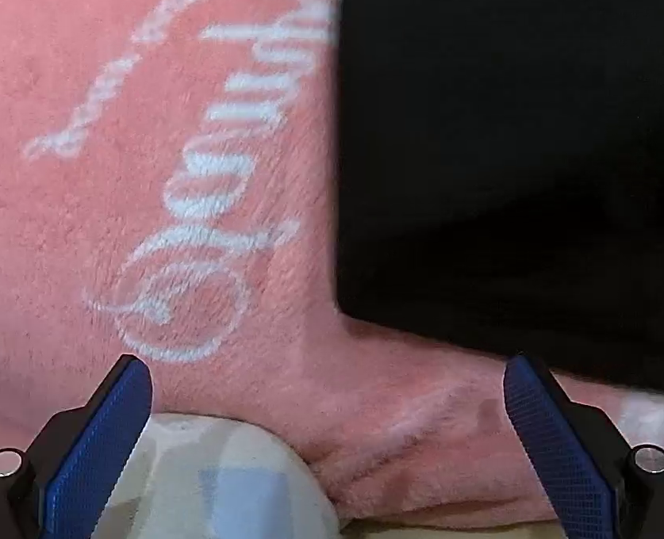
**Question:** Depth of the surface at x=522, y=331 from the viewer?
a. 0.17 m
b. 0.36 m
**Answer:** a

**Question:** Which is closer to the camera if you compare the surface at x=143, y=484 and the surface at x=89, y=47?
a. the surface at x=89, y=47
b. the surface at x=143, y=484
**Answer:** b

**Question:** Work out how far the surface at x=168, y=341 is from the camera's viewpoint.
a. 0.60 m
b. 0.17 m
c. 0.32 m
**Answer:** b

